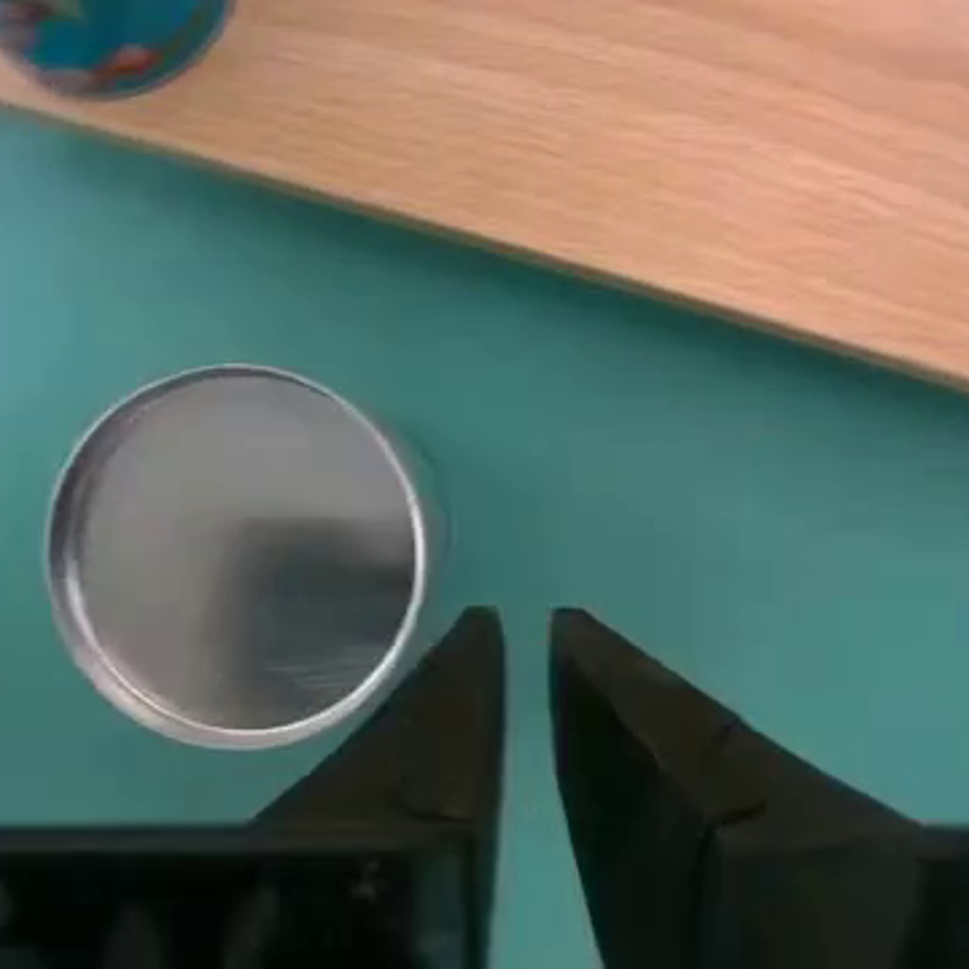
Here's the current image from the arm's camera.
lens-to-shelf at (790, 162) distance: 19 centimetres
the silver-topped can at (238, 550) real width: 7 centimetres
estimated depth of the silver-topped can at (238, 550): 15 centimetres
